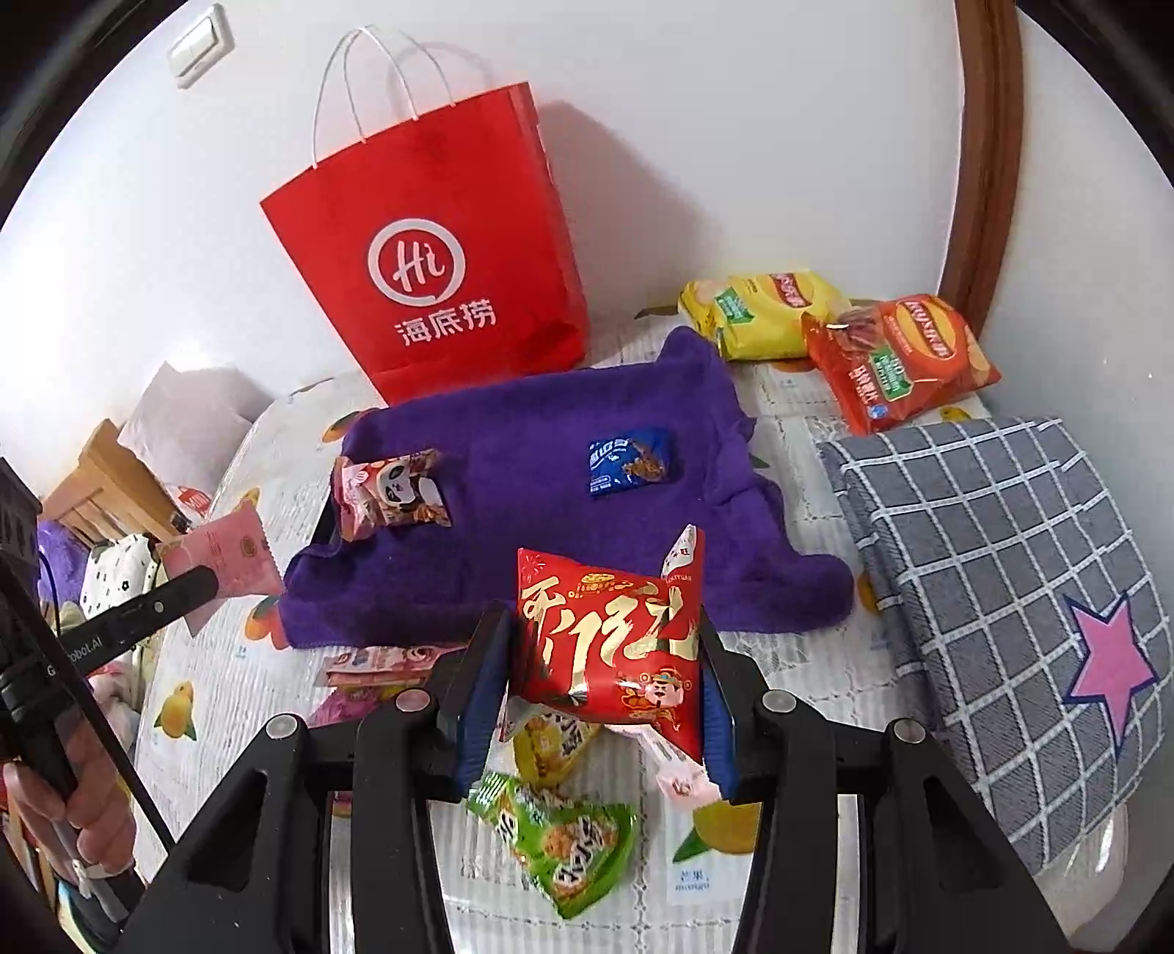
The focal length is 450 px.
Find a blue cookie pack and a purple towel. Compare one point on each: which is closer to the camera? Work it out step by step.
Blue cookie pack: pixel (633, 459), depth ≈ 31.4 cm
Purple towel: pixel (511, 475), depth ≈ 34.6 cm
Compare the depths: 31.4 < 34.6
Answer: blue cookie pack
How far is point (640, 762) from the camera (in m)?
0.209
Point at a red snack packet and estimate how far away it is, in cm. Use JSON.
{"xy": [899, 359], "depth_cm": 29.1}
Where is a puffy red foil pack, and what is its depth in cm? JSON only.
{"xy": [605, 647], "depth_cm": 9.0}
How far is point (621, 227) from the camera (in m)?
0.401
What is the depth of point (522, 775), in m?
0.174
